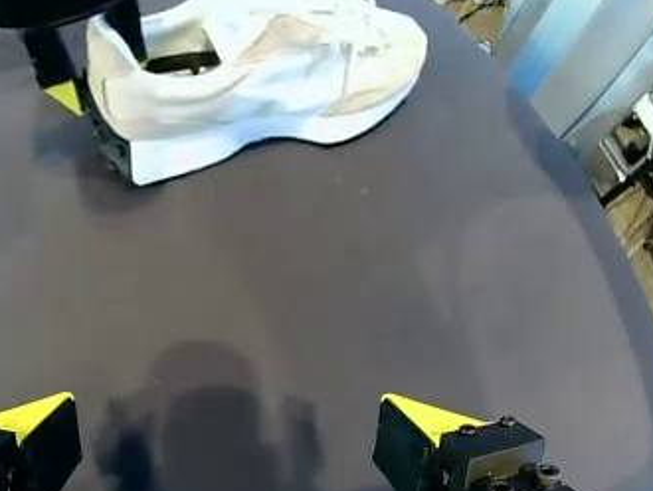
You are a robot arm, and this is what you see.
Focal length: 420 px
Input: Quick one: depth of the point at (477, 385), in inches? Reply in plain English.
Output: The estimated depth of the point at (477, 385) from the camera is 11.2 in.
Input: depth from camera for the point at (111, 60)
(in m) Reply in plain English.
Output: The point at (111, 60) lies at roughly 0.201 m from the camera.
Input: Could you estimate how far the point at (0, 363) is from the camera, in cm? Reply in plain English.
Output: In camera coordinates, the point at (0, 363) has a depth of 20.4 cm.
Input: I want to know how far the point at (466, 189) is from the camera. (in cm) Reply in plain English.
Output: The camera is separated from the point at (466, 189) by 35.4 cm.
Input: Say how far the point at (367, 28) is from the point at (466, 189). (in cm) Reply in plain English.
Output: The straight-line distance between the point at (367, 28) and the point at (466, 189) is 15.8 cm.
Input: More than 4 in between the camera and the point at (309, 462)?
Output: Yes
